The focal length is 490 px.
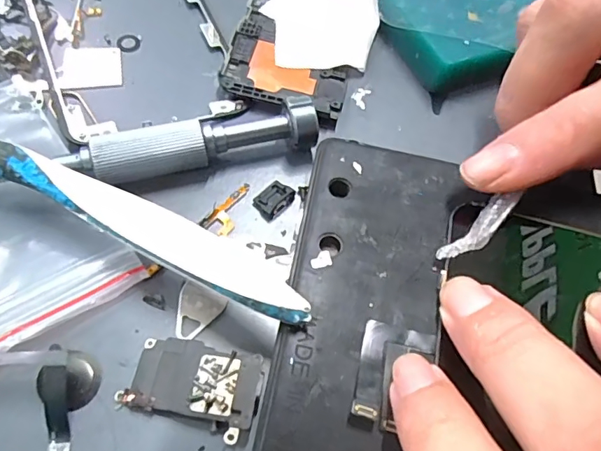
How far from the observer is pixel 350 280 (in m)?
0.138

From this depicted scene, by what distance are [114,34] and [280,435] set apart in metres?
0.163

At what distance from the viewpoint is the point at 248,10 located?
20.4 cm

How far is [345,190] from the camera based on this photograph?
152 millimetres

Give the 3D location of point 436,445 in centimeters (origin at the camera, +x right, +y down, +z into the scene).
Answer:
(2.6, 4.1, 9.2)

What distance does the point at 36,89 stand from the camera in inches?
6.87

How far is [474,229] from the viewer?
0.468ft

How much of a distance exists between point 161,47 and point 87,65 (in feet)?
0.095

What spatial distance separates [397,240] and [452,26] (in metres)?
0.096

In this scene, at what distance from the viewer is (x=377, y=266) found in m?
0.141

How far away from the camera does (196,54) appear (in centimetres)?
19.4

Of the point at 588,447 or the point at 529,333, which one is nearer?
the point at 588,447

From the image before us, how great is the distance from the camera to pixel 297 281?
0.136 metres

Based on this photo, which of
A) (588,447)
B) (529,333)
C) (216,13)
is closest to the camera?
(588,447)

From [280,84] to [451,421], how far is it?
134 millimetres

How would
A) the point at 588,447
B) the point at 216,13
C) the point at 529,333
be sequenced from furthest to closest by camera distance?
the point at 216,13 → the point at 529,333 → the point at 588,447

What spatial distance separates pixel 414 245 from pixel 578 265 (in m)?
0.050

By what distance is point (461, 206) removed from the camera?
0.151 metres

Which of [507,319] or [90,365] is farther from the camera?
[90,365]

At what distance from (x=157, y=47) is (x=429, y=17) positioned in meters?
0.106

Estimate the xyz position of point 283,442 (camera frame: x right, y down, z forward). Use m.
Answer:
(-0.004, 0.051, 0.115)

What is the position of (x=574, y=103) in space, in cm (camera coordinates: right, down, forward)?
(7.5, -3.3, 13.7)

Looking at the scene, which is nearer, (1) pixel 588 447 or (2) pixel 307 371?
(1) pixel 588 447
